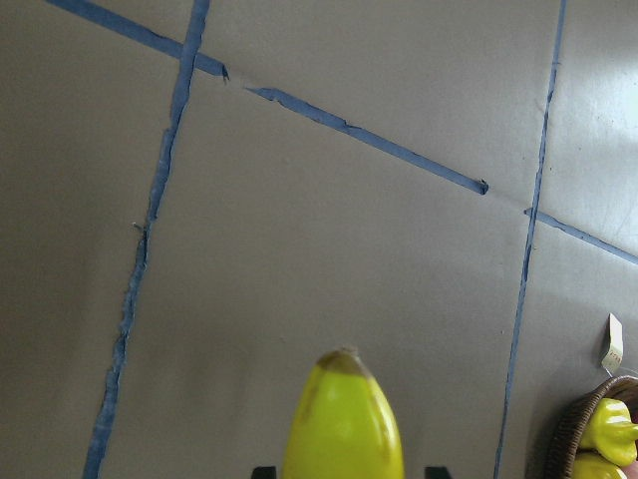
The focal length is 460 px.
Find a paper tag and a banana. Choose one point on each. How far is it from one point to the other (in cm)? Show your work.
Paper tag: pixel (612, 359), depth ~ 60.8 cm
Banana: pixel (344, 433), depth ~ 13.7 cm
Gap across the image ~ 39.1 cm
Depth gap = 60.8 - 13.7 = 47.1 cm
Straight-line distance = sqrt(gap across the image**2 + depth gap**2) = sqrt(39.1**2 + 47.1**2) = 61.2 cm
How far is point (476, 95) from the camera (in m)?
0.445
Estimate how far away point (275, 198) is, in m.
0.322
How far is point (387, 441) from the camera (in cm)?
13.7
